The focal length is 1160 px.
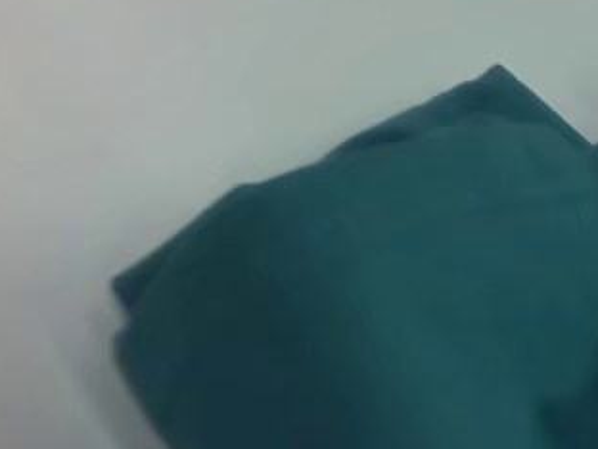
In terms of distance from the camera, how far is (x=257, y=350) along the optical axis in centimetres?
22.0

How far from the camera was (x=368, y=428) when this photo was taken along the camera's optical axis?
0.21 m

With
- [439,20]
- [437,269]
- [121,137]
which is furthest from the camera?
[439,20]

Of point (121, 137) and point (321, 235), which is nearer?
point (321, 235)

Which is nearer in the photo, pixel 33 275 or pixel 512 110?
pixel 33 275

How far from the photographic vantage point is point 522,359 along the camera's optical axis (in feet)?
0.80

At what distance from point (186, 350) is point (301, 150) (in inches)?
5.05

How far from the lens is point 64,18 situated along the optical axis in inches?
13.74

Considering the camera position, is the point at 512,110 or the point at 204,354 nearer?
the point at 204,354

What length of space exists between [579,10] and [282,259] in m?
0.32

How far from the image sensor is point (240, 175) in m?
0.33

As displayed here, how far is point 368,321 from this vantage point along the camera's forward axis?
220 mm

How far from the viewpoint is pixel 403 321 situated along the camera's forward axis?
0.737 ft

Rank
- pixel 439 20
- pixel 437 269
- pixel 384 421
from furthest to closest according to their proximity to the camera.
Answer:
pixel 439 20
pixel 437 269
pixel 384 421

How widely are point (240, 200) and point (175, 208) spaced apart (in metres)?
0.07

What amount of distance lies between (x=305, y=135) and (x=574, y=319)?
12.2 cm

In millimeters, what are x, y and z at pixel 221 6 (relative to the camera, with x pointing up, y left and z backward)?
(70, 25, -388)

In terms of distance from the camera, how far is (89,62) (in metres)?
0.34

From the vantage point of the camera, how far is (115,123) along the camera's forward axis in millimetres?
322

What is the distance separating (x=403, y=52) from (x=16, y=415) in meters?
0.22

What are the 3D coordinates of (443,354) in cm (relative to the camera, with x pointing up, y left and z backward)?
(-2.5, -2.8, -22.6)

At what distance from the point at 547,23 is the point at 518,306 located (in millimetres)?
259

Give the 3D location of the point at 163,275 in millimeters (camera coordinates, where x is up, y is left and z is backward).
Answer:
(-11, 28, -244)
